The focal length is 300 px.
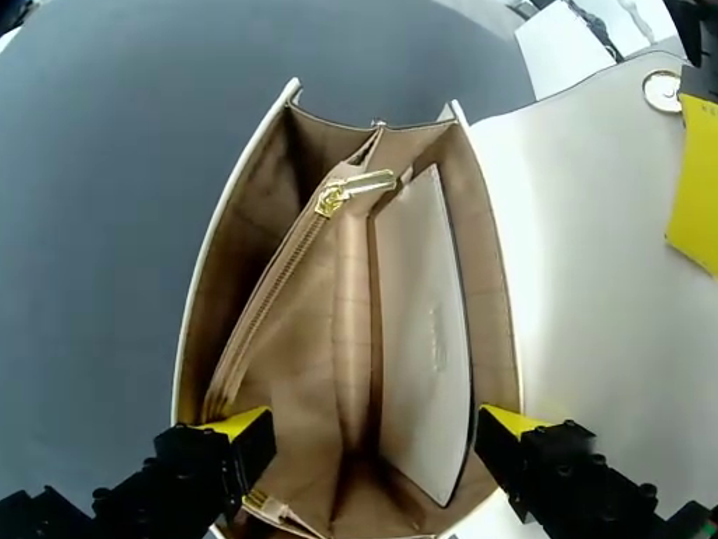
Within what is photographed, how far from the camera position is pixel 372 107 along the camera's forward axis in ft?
0.771

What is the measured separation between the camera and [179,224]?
0.169 m

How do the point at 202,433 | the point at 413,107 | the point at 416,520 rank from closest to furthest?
the point at 202,433 < the point at 416,520 < the point at 413,107

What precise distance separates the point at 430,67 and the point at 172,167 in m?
0.278

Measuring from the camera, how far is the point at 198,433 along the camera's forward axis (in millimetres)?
67

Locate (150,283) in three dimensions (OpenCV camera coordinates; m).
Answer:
(-0.135, 0.005, 0.157)

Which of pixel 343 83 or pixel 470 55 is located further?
pixel 470 55

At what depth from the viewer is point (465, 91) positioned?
0.937 feet

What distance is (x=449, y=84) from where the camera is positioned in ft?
0.913

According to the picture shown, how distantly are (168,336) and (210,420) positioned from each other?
0.328ft

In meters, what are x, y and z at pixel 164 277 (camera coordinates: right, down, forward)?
(-0.125, 0.002, 0.161)

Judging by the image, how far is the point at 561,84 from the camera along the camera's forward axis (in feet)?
0.974

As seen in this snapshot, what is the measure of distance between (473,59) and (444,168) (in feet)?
1.044

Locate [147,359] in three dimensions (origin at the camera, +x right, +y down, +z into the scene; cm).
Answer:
(-13.7, 5.3, 14.9)

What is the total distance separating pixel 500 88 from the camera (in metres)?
0.317

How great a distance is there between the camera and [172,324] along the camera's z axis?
15.9 cm

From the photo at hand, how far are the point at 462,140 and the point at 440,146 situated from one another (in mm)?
14

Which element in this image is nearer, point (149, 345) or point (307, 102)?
point (149, 345)

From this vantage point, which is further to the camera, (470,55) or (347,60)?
(470,55)

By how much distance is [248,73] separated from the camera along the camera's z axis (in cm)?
19.9

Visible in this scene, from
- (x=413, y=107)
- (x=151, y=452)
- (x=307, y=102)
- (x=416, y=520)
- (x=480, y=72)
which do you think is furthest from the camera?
(x=480, y=72)

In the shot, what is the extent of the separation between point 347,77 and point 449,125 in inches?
6.07
